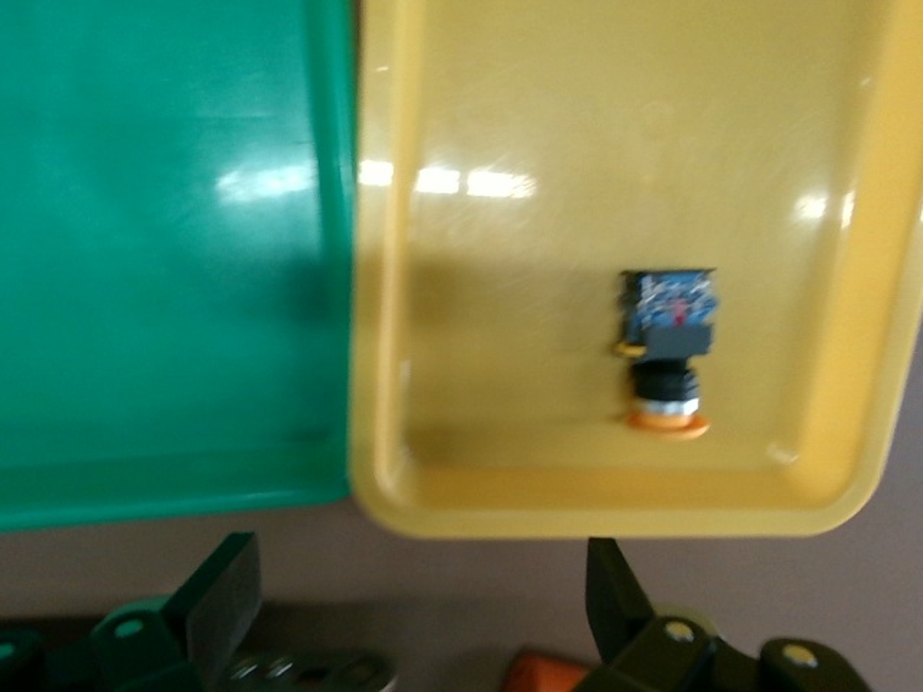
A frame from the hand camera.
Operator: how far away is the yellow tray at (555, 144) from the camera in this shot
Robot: 25.4 centimetres
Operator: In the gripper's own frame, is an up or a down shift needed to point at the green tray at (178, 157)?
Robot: up
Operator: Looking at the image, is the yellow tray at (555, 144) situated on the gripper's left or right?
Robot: right
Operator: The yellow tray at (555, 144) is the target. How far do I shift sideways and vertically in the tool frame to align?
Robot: right 5.3 centimetres, up 14.1 centimetres
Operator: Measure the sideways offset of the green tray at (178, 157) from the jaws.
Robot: left 11.1 centimetres
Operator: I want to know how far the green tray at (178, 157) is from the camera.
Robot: 23.6 centimetres
